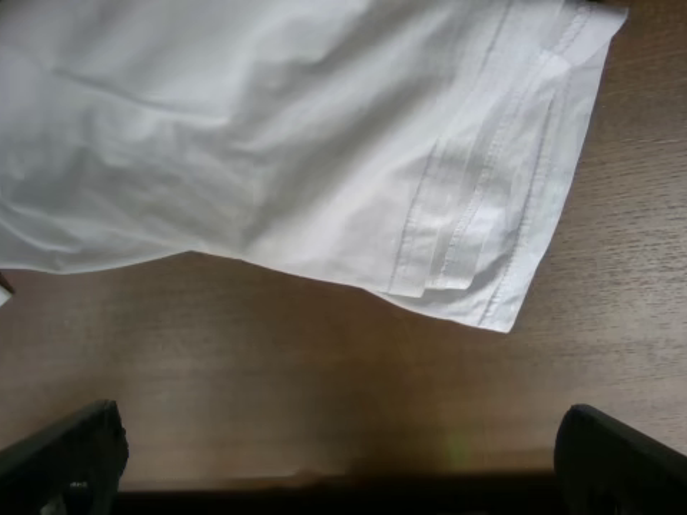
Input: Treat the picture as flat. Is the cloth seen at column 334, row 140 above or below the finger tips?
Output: In the picture, the cloth seen at column 334, row 140 is above the finger tips.
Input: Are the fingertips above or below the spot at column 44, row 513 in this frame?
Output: In the frame, the fingertips are above the spot at column 44, row 513.
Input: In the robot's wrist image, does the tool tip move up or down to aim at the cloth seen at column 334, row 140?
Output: Head up to aim at the cloth seen at column 334, row 140.
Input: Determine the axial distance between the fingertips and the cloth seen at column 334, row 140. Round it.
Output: 19 centimeters in the pointing direction.
